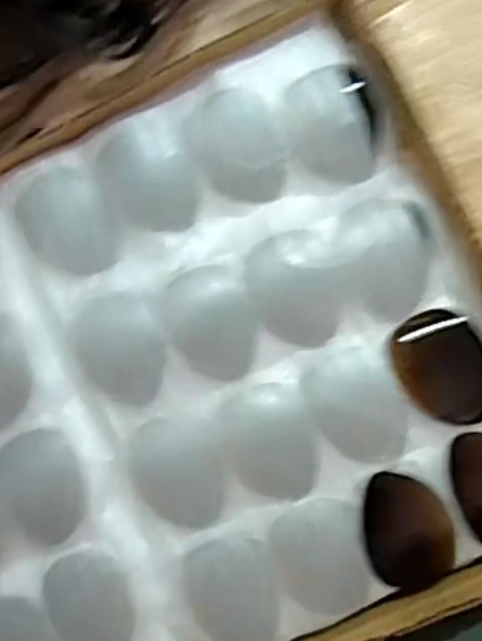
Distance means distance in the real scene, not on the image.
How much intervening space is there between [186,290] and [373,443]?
12.4cm

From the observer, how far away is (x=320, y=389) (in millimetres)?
404

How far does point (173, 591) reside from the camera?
1.300 ft

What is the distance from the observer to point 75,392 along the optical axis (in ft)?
1.314

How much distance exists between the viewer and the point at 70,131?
0.402 metres

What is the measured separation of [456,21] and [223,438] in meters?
0.264

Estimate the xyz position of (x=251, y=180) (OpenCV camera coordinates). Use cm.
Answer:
(0.4, -7.4, 41.0)

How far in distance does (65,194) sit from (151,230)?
0.167 feet

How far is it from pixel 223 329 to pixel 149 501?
10.1 cm

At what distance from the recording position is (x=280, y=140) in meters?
0.409

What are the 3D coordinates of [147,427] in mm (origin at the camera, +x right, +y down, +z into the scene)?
(-51, 58, 399)

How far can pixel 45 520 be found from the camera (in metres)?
0.395

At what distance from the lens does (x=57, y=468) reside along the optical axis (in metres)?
0.396

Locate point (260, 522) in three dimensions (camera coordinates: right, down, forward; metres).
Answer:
(0.009, 0.106, 0.396)

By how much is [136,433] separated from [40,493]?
6.2 cm

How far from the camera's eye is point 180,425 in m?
0.401

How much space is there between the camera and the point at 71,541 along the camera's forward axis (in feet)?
1.294

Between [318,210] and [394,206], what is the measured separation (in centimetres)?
3.8
